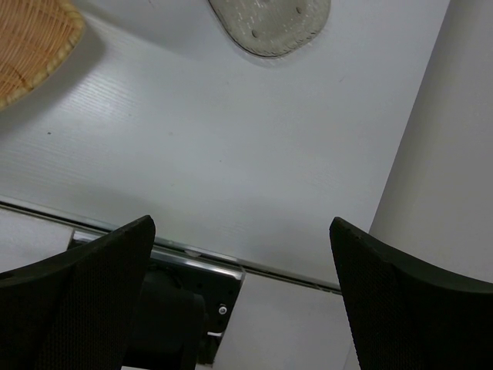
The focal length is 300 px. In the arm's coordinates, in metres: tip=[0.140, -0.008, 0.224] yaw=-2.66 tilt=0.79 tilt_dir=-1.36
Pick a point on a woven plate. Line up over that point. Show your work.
Woven plate: at (40, 30)
Spot straight below the gripper: (201, 178)
Offset right in the picture ≈ -0.148 m
Offset up in the picture ≈ 0.143 m
Picture right, in the arm's axes = (cos(yaw), sin(yaw)) = (cos(-2.66), sin(-2.66)) = (-0.886, -0.463)
Picture up, in the arm's axes = (-sin(yaw), cos(yaw)) = (0.463, -0.886)
Move = offset right · picture right + offset up · picture up = -0.148 · (-0.886, -0.463) + 0.143 · (0.463, -0.886) = (0.197, -0.058) m
New position = tip + move = (0.140, -0.008) + (0.197, -0.058) = (0.337, -0.066) m
Distance to move = √(0.197² + (-0.058)²) = 0.205 m
Lined up before moving (within 0.02 m)? 0.205 ≥ 0.02, so no
